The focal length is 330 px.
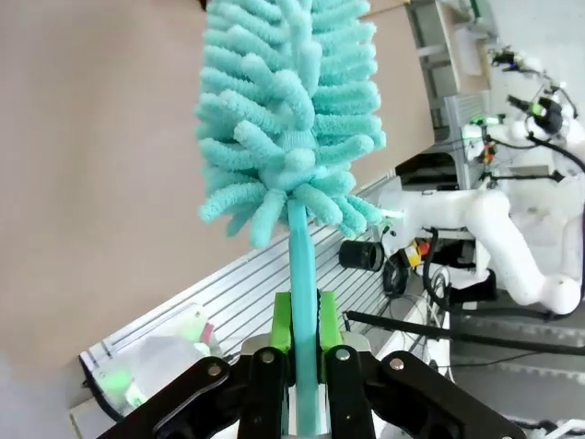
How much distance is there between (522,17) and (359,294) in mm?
3274

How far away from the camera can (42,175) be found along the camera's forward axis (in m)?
0.29

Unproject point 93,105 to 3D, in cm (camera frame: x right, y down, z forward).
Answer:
(-23.0, -13.2, 32.3)

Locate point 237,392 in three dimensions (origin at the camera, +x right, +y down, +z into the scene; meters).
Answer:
(-0.017, 0.052, 0.090)

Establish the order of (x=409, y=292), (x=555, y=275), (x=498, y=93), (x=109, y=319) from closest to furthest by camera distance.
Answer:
(x=109, y=319) < (x=555, y=275) < (x=409, y=292) < (x=498, y=93)

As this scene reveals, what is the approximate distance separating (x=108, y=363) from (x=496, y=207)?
0.94m

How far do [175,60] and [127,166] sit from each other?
15.9 centimetres

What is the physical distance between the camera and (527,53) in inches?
94.99

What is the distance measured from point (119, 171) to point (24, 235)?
0.14 metres

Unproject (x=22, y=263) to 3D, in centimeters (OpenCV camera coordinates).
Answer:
(-28.8, 4.6, 27.2)

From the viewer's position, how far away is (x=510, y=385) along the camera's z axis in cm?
218.1

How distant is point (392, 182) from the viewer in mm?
1082

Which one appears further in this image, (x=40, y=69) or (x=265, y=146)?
(x=40, y=69)

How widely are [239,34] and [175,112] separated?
333 millimetres

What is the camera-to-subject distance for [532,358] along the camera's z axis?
2.32 metres

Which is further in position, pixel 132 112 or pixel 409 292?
pixel 409 292

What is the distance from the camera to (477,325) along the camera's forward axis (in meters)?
3.19

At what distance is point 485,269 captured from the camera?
208.8cm

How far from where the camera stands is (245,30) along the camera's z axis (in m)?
0.11

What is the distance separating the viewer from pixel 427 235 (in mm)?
997

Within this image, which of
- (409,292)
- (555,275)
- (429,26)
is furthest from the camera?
(429,26)

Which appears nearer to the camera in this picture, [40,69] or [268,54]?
[268,54]

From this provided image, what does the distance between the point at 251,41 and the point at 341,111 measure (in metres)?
0.04
